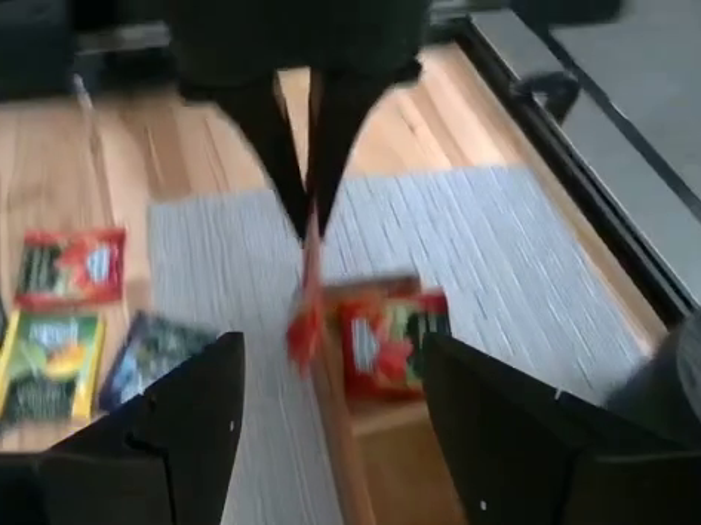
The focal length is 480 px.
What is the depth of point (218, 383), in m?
0.080
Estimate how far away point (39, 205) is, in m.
0.392
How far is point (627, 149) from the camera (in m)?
1.752
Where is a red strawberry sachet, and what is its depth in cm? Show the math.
Location: (71, 260)
Opposite edges: (20, 270), (122, 266)
Span in pixels = sqrt((122 - 20)**2 + (270 - 266)**2) = 102 px
True span ~ 7.5 cm
Distance = focal length * true span / span in pixels = 480 * 7.5 / 102 = 35.3 cm
